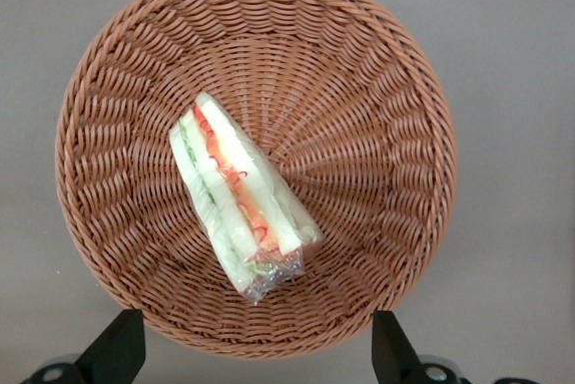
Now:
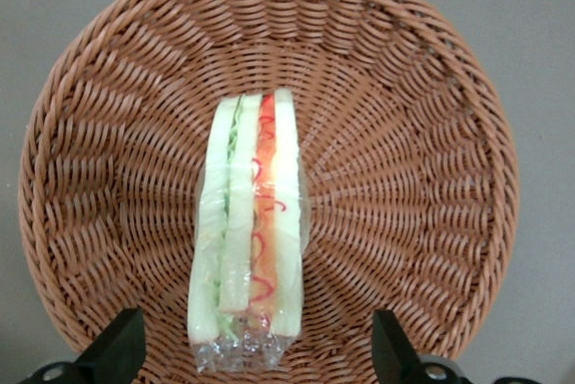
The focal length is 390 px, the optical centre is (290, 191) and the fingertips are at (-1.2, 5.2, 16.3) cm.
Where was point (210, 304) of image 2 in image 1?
[236, 263]
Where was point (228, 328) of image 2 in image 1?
[258, 270]
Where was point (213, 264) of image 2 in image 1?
[224, 238]
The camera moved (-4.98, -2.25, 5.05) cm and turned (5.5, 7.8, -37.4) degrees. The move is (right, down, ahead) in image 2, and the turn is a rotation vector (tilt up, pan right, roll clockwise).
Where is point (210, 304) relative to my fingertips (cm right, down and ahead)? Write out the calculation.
In image 1: (236, 263)
Lens distortion: small
With the camera's turn undone = (236, 263) rotated by (-5.5, -7.8, 37.4) degrees = (136, 235)
Parallax in x = 136 − 210 = -74 px
Pixels from centre = 136 − 290 = -154 px
Depth = (focal length × move right − pixels from centre × move ahead) / parallax = (390 × (-4.98) − (-154) × 5.05) / (-74) = (-1942.2 − (-777.7)) / (-74) = -1164.5 / (-74) = 15.7 cm
Right of the camera = (x − centre x) × depth / focal length = (210 − 290) × 15.7 / 390 = -3.2 cm
Down from the camera = (y − centre y) × depth / focal length = (304 − 191) × 15.7 / 390 = 4.5 cm
From the fingertips = (right, down, depth) − fingertips = (-3.2, 4.5, 15.7) − (-1.2, 5.2, 16.3) = (-2.0, -0.7, -0.6) cm
Between the fingers? yes
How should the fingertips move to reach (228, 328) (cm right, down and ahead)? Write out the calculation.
In image 1: (258, 270)
Lens distortion: small
With the camera's turn undone = (258, 270) rotated by (-5.5, -7.8, 37.4) degrees = (150, 255)
Parallax in x = 150 − 228 = -78 px
Pixels from centre = 150 − 290 = -140 px
Depth = (focal length × move right − pixels from centre × move ahead) / parallax = (390 × (-4.98) − (-140) × 5.05) / (-78) = (-1942.2 − (-707)) / (-78) = -1235.2 / (-78) = 15.8 cm
Right of the camera = (x − centre x) × depth / focal length = (228 − 290) × 15.8 / 390 = -2.5 cm
Down from the camera = (y − centre y) × depth / focal length = (328 − 191) × 15.8 / 390 = 5.6 cm
From the fingertips = (right, down, depth) − fingertips = (-2.5, 5.6, 15.8) − (-1.2, 5.2, 16.3) = (-1.3, 0.4, -0.5) cm
Between the fingers? yes
